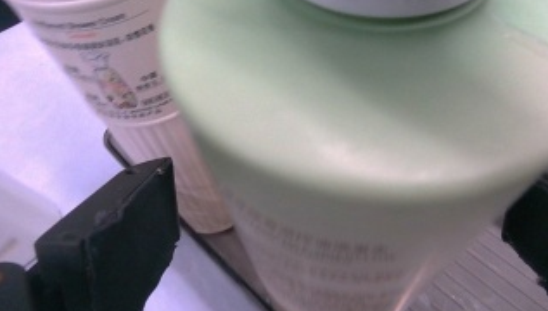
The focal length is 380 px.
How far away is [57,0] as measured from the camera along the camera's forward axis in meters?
0.10

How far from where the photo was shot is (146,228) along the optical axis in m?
0.08

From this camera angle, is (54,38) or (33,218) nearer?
(54,38)

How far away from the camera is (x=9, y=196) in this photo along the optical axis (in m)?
0.22

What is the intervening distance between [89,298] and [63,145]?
26.5 cm

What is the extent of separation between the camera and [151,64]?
0.12 meters

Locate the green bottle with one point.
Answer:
(374,159)

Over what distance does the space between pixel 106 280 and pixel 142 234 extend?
12 millimetres

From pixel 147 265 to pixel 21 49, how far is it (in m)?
0.37

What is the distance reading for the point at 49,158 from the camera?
0.29 m

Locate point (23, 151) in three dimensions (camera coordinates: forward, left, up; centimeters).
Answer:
(29.7, 18.6, 0.3)

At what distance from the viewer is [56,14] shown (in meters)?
0.11

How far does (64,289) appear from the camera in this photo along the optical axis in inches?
2.53

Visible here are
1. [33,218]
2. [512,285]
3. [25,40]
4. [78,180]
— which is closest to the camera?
[512,285]

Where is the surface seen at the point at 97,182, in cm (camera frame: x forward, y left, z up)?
(27.5, 12.3, -1.9)

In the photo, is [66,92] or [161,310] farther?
[66,92]

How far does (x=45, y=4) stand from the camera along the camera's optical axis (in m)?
0.10

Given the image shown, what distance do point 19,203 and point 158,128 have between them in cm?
13.1
